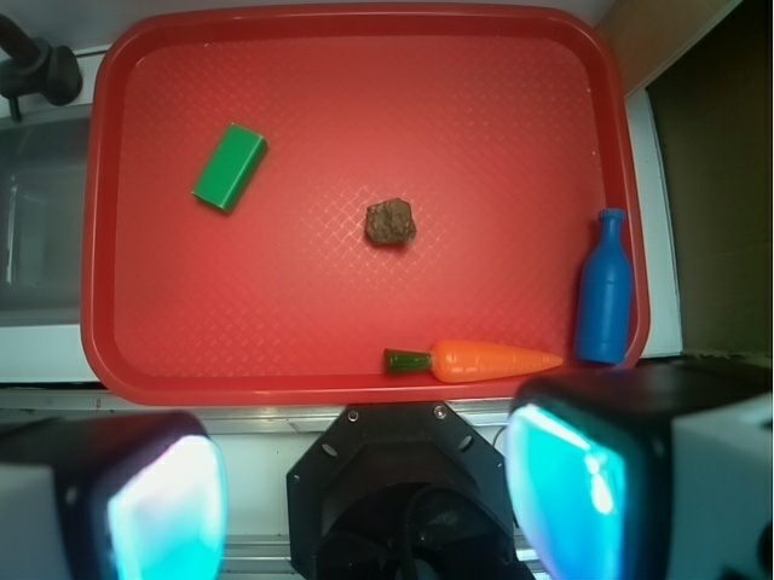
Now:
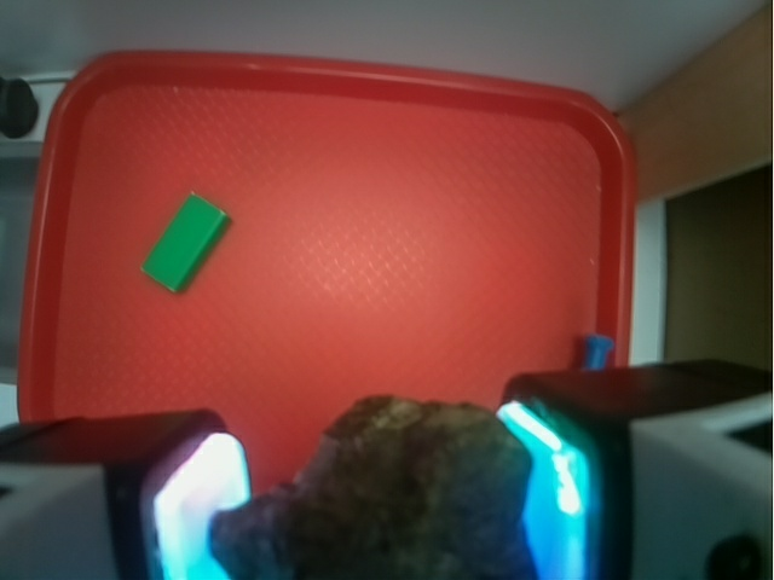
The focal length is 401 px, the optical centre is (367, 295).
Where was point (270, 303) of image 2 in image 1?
[308, 217]
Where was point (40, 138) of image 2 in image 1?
[87, 100]
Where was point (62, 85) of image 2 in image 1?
[102, 55]
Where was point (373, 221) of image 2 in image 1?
[392, 136]
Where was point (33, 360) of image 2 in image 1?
[94, 290]
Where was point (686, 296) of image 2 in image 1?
[682, 170]
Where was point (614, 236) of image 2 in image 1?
[609, 126]
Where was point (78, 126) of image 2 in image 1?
[121, 84]
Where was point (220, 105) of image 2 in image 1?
[247, 54]
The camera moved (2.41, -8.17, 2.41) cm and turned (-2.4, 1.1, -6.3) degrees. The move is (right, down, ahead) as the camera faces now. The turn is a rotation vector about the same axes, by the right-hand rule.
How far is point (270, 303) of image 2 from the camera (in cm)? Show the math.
Same point in image 1: (308, 217)
Lens distortion: small
Corrected for the turn = (308, 217) rotated by (2.4, -1.1, 6.3) degrees = (309, 193)
Parallax in y = 193 - 303 = -110 px
Pixels from centre = 193 - 295 = -102 px
Depth = (focal length * move down - pixels from centre * move ahead) / parallax = (401 * (-8.17) - (-102) * 2.41) / (-110) = (-3276.17 - (-245.82)) / (-110) = -3030.35 / (-110) = 27.5 cm
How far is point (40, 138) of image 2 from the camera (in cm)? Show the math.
Same point in image 1: (87, 100)
Lens distortion: too large to triangulate
Estimated depth: about 27.1 cm
